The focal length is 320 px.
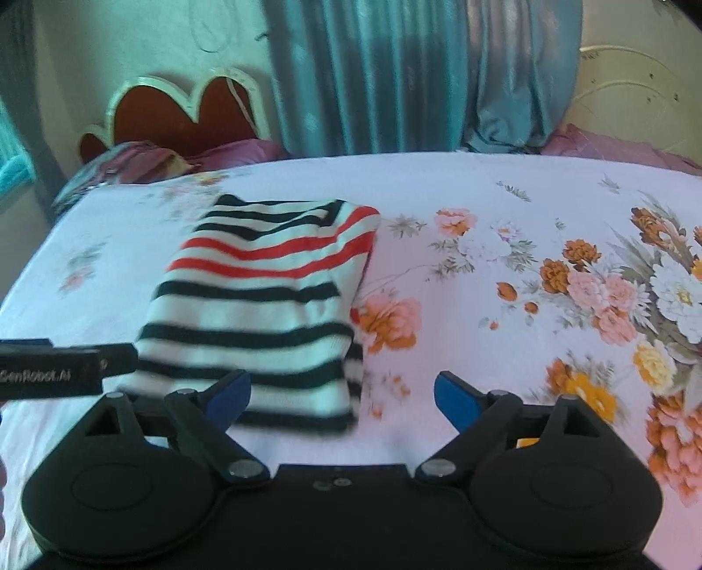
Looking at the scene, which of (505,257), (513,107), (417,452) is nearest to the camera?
(417,452)

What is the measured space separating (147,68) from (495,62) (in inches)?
69.98

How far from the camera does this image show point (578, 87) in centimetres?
105.9

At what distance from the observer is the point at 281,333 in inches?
10.22

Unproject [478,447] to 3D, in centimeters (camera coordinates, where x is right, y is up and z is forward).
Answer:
(3.0, -3.3, 6.4)

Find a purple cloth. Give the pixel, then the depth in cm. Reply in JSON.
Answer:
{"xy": [606, 140], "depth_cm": 115.4}

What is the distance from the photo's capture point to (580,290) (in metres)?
0.267

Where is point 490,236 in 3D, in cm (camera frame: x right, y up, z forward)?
(16.4, 7.0, 34.1)

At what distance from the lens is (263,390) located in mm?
235

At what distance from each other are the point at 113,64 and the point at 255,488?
87.31 inches

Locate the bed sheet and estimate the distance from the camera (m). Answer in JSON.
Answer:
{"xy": [505, 307], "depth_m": 0.271}

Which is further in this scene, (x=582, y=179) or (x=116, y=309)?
(x=582, y=179)

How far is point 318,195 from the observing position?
45.5 cm

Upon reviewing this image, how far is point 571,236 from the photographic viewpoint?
325mm

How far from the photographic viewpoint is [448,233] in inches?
14.01

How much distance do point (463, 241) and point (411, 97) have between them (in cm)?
127.2

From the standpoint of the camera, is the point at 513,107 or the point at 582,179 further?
the point at 513,107

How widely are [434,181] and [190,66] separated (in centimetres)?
159.0

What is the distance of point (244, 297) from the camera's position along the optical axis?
288 mm
